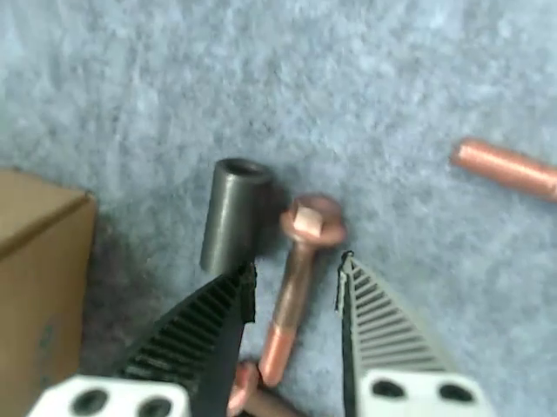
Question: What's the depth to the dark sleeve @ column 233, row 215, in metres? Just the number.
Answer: 0.114

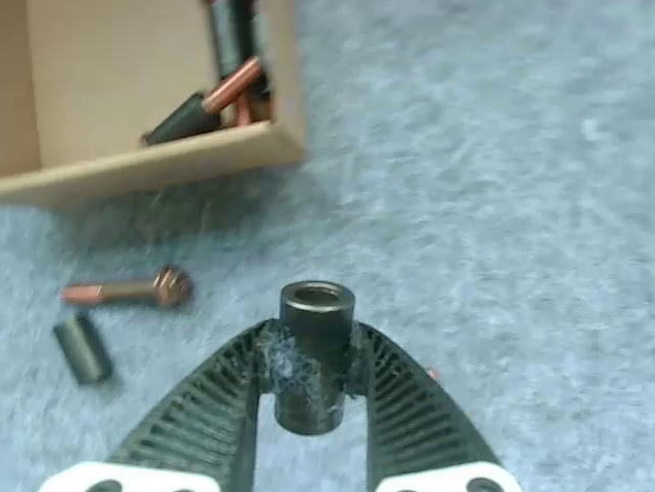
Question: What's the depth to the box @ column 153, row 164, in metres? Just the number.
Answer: 0.195

